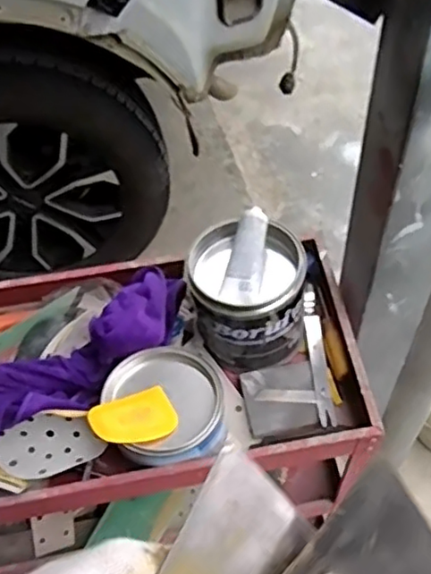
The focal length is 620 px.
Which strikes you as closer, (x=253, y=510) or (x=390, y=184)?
(x=253, y=510)

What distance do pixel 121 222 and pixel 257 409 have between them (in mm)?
946

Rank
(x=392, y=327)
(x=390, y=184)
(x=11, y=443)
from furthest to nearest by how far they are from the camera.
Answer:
(x=392, y=327) → (x=11, y=443) → (x=390, y=184)

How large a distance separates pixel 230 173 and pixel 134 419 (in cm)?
146.8

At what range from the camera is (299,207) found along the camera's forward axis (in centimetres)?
200.8

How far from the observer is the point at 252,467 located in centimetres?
29.3

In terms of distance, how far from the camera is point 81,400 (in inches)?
32.06

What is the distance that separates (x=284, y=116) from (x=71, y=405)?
1776 mm

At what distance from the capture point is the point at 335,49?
94.31 inches

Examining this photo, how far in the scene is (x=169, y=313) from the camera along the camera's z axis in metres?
0.91

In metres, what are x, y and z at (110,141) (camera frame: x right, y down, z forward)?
(-0.234, -0.313, 1.558)

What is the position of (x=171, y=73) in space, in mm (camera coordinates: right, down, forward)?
(-88, -441, 1494)

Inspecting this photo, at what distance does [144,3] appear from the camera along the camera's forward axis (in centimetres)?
131.6

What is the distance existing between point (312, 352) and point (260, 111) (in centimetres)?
160.7

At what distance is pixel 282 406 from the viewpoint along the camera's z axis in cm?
85.4

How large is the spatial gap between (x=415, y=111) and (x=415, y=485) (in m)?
1.11

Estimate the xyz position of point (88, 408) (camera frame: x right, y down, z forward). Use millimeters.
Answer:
(-159, 156, 785)

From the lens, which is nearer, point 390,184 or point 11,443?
point 390,184

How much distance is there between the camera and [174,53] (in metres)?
1.46

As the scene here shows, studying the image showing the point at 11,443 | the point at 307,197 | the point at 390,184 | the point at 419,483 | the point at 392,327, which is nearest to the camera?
the point at 390,184

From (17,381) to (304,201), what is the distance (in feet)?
4.63

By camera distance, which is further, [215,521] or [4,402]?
[4,402]

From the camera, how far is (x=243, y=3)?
1424 mm
